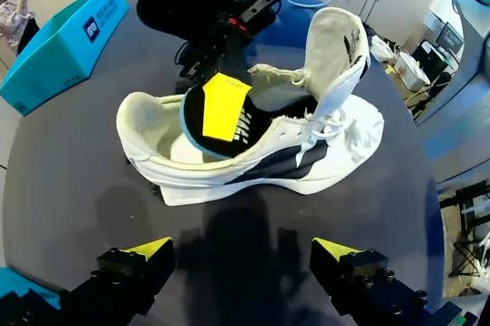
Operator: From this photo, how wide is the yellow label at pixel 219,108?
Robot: about 2.4 centimeters
